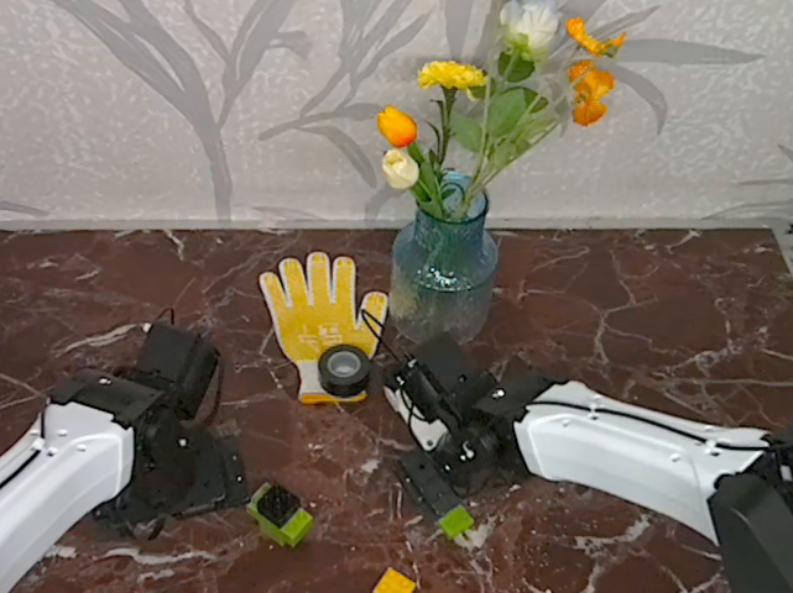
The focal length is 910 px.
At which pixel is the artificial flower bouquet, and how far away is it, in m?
(483, 126), 0.968 m
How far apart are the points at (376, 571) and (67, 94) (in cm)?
67.1
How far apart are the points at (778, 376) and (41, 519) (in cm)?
88.9
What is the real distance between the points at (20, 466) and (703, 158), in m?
0.99
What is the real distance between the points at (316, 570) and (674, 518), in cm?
44.2
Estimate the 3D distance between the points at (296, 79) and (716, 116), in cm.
53.3
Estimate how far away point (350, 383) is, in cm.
104.6
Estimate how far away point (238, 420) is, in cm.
104.4
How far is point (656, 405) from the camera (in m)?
1.06
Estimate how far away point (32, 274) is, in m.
1.19
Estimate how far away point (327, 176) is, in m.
1.21
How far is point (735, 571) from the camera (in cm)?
52.2
